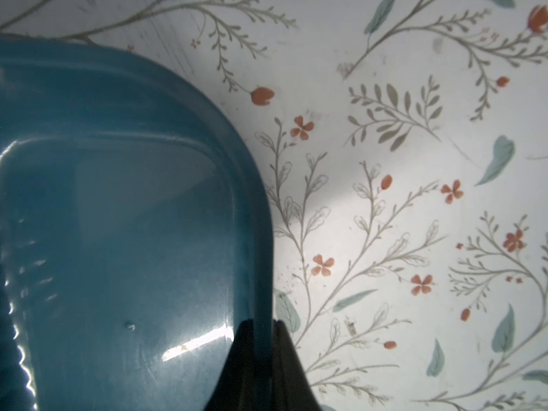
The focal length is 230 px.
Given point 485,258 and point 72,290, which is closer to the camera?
point 72,290

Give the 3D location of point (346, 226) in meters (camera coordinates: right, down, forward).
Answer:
(0.042, 0.012, 0.138)

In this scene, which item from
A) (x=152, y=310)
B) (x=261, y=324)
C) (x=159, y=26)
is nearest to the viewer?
(x=261, y=324)

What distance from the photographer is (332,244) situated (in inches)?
5.48

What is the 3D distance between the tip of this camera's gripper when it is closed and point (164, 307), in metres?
0.07

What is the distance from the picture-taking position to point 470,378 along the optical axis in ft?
0.53

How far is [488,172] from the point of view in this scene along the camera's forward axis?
136mm

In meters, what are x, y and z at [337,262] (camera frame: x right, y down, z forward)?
(0.038, 0.032, 0.142)

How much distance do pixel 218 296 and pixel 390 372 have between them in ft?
0.41

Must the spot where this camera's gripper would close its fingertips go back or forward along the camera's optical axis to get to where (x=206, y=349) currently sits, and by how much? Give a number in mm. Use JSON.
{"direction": "forward", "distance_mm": 46}

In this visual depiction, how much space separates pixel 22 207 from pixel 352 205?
178mm

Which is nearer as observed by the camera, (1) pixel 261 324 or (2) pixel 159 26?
(1) pixel 261 324

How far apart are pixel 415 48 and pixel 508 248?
0.12 meters

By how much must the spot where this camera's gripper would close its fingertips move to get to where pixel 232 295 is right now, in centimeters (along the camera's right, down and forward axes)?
(-2.2, 0.0, 3.8)

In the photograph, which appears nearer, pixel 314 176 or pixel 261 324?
pixel 261 324

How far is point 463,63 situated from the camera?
12.4 centimetres

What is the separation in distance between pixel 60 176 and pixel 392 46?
18.1cm

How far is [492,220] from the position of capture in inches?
5.58

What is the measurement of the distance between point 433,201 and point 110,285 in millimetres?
190

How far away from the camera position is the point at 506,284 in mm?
150

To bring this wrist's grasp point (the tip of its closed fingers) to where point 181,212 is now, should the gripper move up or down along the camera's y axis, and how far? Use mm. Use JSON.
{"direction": "up", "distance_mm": 45}

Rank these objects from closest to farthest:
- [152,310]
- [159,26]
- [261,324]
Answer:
[261,324] < [159,26] < [152,310]

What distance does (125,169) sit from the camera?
0.374ft

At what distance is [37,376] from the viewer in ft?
0.45

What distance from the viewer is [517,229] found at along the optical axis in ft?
0.47

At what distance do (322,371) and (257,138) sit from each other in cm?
14.6

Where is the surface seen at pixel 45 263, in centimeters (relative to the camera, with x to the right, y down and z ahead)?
(-12.6, 3.0, 12.2)
